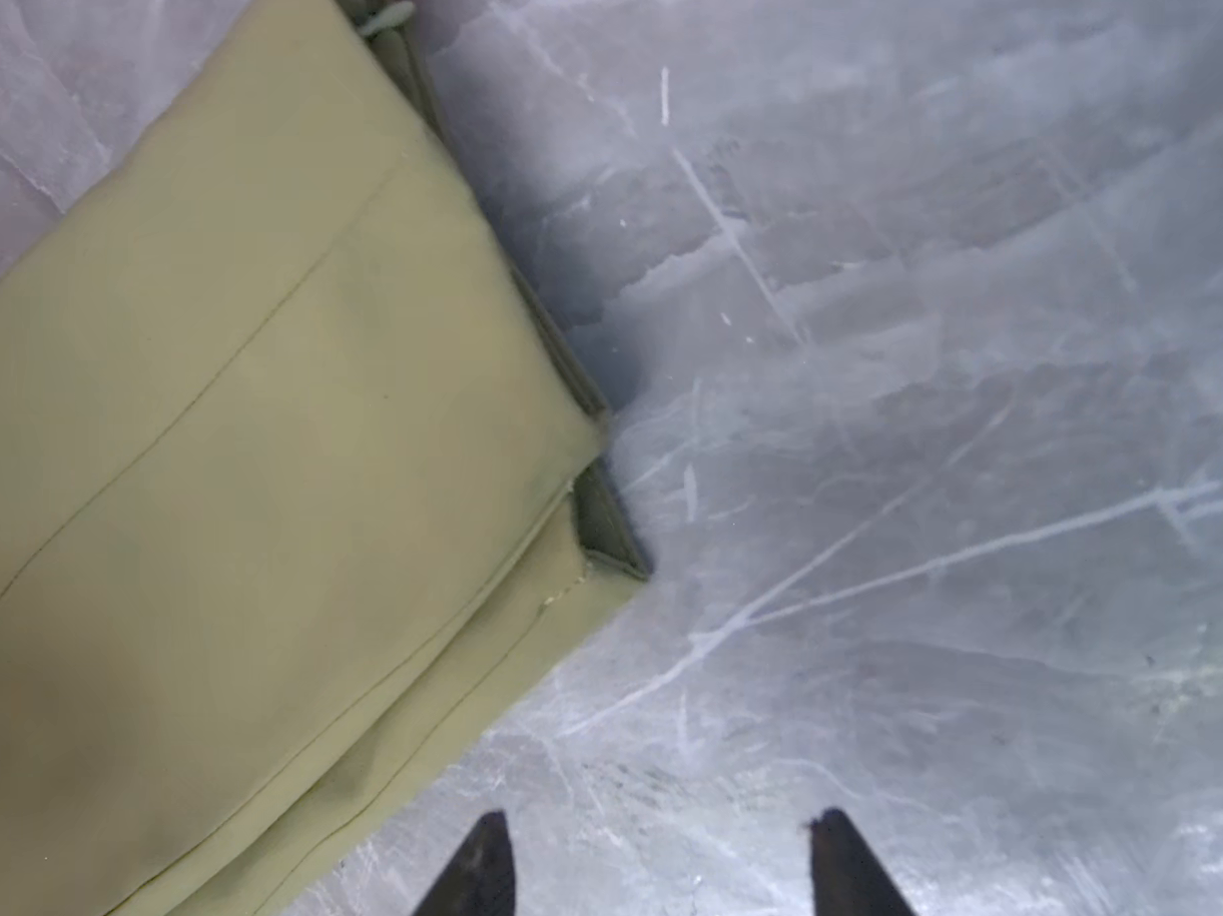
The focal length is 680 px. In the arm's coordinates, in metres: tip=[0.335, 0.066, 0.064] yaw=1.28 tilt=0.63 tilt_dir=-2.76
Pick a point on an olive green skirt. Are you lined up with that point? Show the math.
Olive green skirt: at (212, 541)
Going straight down, the gripper lands at: (758, 717)
Offset right in the picture ~ -0.154 m
Offset up in the picture ~ 0.031 m
Picture right, in the arm's axes = (cos(yaw), sin(yaw)) = (cos(1.28), sin(1.28)) = (0.287, 0.958)
Picture up, in the arm's axes = (-sin(yaw), cos(yaw)) = (-0.958, 0.287)
Move = offset right * picture right + offset up * picture up = -0.154 * (0.287, 0.958) + 0.031 * (-0.958, 0.287) = (-0.074, -0.139) m
Target = tip + move = (0.335, 0.066) + (-0.074, -0.139) = (0.261, -0.073) m
Length of the move = sqrt((-0.074)**2 + (-0.139)**2) = 0.157 m
Lined up (within 0.02 m)? 0.157 >= 0.02, so no
